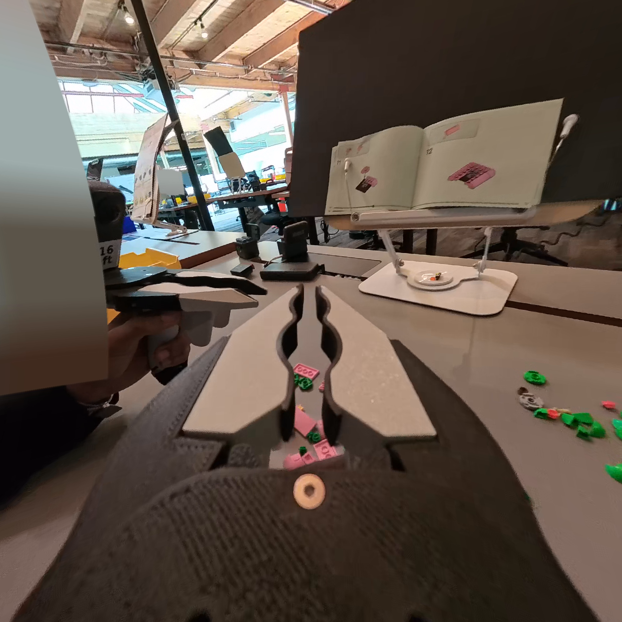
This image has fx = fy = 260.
**Question:** Is the distance from the camera to the point at (515, 324) greater than the distance to the point at (347, 557)?
**Answer:** Yes.

**Question:** depth of the point at (124, 47)
Answer in metres.
**Answer:** About 4.873 metres.

**Question:** Could you estimate how much farther the point at (150, 245) is from the camera than the point at (377, 274) in metres?
**Answer:** About 0.616 metres.

**Question:** how far away is the point at (545, 594) from the camera in this shot
Answer in metres.
**Answer:** About 0.039 metres.

**Question:** Can you measure the point at (515, 324) to the point at (124, 47) in metres?
**Answer:** About 7.682 metres.

**Question:** Estimate how far the point at (150, 245) lies from the point at (347, 557) in the physical scene. Answer in metres.
**Answer:** About 1.358 metres.

**Question:** In this picture, how far from the camera is the point at (162, 68) in metres?
**Answer:** About 1.312 metres.

